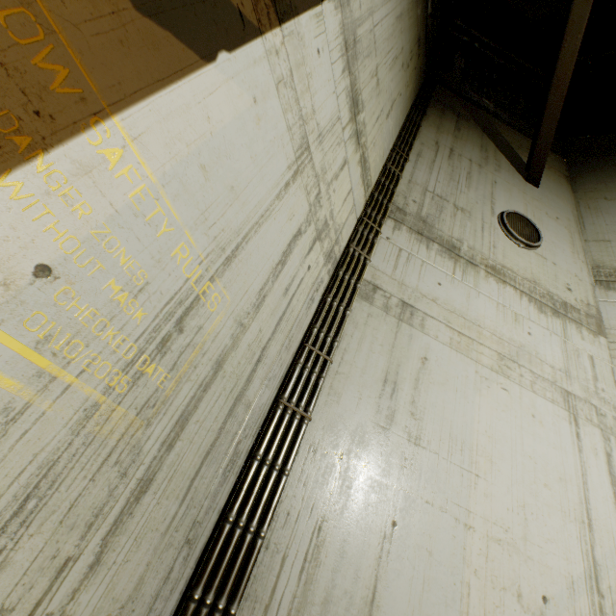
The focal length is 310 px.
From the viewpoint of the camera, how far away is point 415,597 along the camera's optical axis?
221 cm

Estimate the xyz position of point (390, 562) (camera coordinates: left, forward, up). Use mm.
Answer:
(-606, 2268, -1874)

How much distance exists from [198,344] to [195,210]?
72cm

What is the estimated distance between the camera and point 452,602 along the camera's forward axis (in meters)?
2.27

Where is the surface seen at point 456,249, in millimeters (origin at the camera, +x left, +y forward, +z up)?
(-2127, 4406, 833)

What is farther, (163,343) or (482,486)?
(482,486)

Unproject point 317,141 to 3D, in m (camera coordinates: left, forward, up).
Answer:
(-0.08, 2.73, 1.47)

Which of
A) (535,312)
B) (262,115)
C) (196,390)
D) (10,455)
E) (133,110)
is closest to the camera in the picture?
(10,455)

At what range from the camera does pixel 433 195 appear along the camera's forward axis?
4918 millimetres

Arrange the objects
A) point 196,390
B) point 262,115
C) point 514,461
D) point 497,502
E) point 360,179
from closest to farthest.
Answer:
point 196,390 → point 262,115 → point 497,502 → point 514,461 → point 360,179

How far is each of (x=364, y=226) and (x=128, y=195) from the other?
10.1 ft

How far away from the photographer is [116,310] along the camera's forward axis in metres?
1.28

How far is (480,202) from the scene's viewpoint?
529 cm

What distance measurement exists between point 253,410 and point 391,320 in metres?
1.83

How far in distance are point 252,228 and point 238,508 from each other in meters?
1.87

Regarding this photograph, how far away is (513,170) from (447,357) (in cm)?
525

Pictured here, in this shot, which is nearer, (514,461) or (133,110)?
(133,110)

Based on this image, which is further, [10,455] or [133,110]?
[133,110]

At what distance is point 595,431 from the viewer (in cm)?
354

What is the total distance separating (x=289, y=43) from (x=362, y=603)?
391 cm

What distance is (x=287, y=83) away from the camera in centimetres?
221

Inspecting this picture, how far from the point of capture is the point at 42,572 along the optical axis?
1.14m

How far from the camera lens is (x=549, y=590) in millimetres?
2523
